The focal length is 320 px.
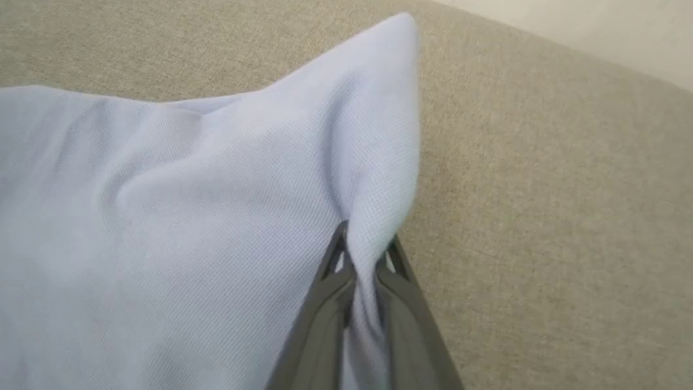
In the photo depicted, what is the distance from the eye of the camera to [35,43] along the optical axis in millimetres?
234

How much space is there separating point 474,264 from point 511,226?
0.038 m

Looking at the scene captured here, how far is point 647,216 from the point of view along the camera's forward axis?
0.712 ft

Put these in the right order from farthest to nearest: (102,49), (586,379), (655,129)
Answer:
(655,129) > (102,49) > (586,379)

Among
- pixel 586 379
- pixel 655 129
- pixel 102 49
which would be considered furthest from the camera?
pixel 655 129

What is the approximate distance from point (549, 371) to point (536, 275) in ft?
0.170

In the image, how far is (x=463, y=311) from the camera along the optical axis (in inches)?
7.00

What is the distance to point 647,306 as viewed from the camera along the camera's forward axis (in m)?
0.188

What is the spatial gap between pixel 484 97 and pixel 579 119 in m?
0.086

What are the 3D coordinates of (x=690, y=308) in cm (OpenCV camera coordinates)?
(22.5, 7.4, 19.1)

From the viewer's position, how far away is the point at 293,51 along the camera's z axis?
25.3 cm

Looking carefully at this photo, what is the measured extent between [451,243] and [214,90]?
0.616 feet

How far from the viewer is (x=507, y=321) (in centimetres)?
17.7

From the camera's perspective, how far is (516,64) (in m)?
0.282

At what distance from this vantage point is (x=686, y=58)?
376mm

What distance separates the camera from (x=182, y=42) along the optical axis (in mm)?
245

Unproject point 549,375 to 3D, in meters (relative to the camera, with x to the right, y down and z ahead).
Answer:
(0.110, 0.098, 0.168)

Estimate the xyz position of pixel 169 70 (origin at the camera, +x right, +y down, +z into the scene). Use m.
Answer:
(-0.125, -0.088, 0.232)

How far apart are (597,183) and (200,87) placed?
292 mm

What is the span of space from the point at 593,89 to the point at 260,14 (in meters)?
0.307

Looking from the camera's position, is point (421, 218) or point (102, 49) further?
point (102, 49)

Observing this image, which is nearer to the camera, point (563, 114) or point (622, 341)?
point (622, 341)
